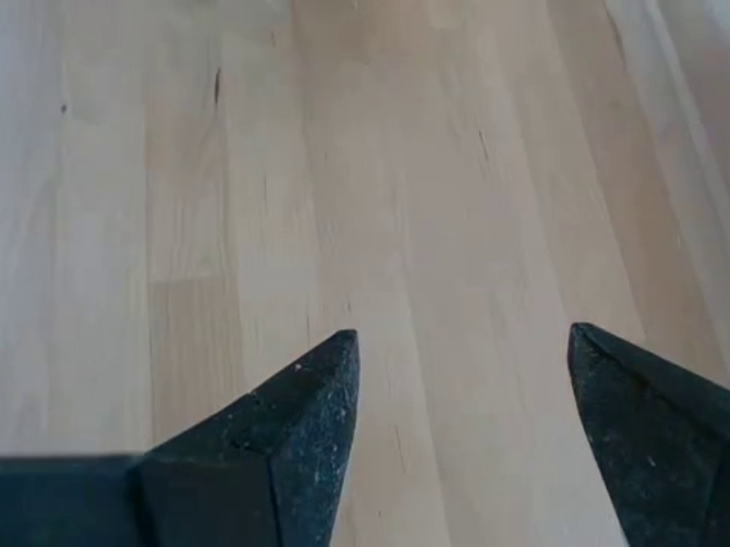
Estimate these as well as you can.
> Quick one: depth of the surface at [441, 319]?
Approximately 28.1 cm
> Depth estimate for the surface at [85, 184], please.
Approximately 29.3 cm
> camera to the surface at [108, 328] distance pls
Approximately 27.0 cm
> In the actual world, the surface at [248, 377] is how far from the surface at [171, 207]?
Approximately 10.8 cm
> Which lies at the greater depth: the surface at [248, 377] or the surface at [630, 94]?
The surface at [630, 94]
